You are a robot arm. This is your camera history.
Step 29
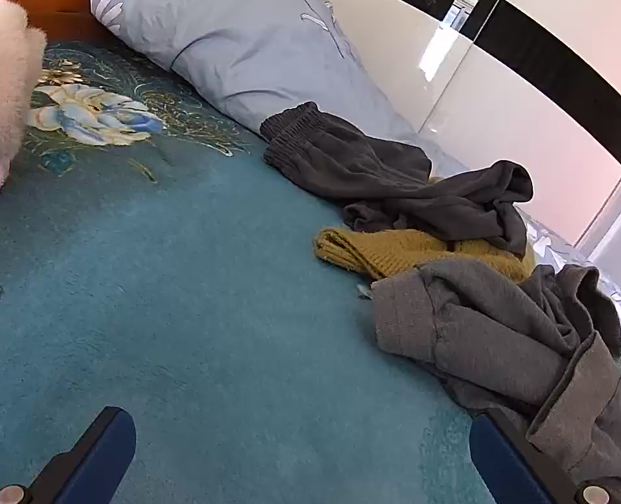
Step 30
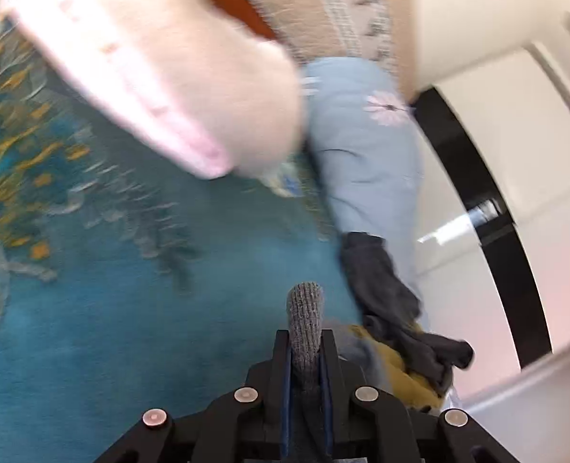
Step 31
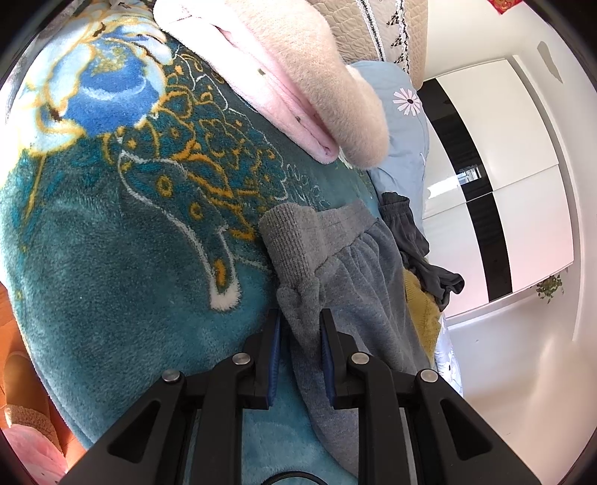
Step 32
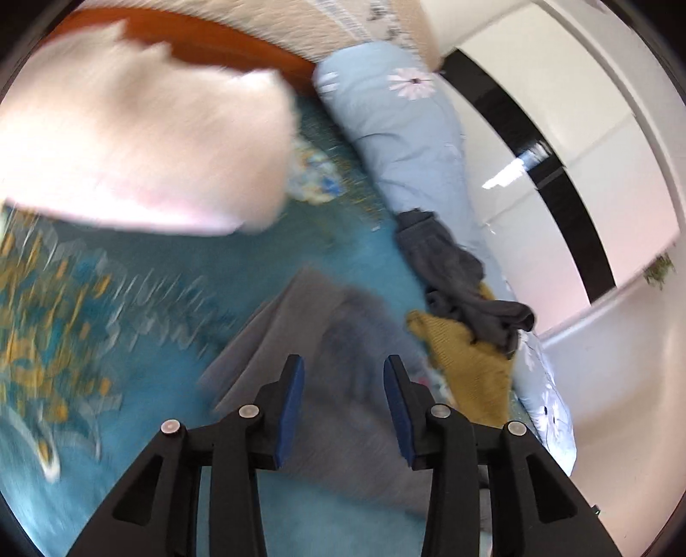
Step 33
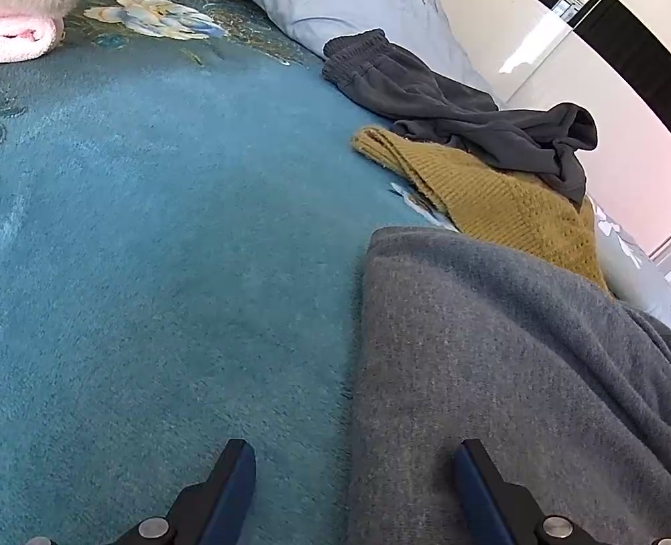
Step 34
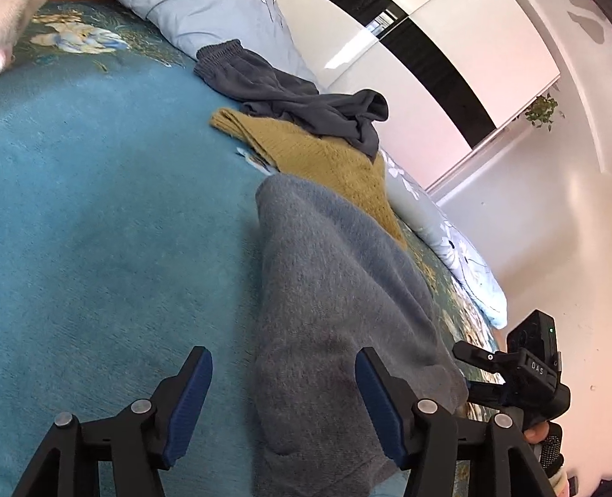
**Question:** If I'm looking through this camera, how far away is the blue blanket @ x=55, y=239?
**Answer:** about 102 millimeters

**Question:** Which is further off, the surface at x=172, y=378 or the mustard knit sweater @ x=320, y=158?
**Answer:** the mustard knit sweater @ x=320, y=158

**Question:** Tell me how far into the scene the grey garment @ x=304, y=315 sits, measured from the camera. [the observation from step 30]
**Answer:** about 113 millimeters

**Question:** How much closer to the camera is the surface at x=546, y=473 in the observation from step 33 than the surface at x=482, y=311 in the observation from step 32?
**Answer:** 332 millimeters

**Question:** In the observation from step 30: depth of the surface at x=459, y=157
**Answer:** about 1636 millimeters

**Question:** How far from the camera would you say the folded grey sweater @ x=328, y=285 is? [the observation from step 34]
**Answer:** about 153 millimeters

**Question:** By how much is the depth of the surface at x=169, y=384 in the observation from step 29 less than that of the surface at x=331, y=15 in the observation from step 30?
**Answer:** 459 millimeters

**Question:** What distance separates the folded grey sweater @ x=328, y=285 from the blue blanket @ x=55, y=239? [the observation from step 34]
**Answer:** about 154 millimeters

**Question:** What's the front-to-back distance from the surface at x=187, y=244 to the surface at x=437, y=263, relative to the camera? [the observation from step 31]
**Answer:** about 1701 millimeters

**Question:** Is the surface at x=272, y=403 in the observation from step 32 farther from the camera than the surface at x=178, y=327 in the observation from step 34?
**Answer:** no

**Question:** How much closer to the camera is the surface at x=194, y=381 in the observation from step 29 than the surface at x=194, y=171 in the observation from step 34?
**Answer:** 40 millimeters

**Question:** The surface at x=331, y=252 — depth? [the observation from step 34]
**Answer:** about 171 millimeters

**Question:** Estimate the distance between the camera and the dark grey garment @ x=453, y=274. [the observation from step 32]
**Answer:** about 530 millimeters

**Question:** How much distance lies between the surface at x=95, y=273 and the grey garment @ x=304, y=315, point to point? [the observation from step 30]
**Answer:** about 109 millimeters

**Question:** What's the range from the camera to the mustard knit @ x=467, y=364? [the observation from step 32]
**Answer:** about 405 millimeters

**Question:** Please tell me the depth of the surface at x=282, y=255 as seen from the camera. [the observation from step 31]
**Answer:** about 132 millimeters

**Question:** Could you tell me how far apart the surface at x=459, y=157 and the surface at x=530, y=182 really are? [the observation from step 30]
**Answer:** about 555 millimeters

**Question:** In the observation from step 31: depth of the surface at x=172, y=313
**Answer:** about 79 millimeters

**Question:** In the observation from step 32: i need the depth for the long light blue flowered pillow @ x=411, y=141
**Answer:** about 595 millimeters

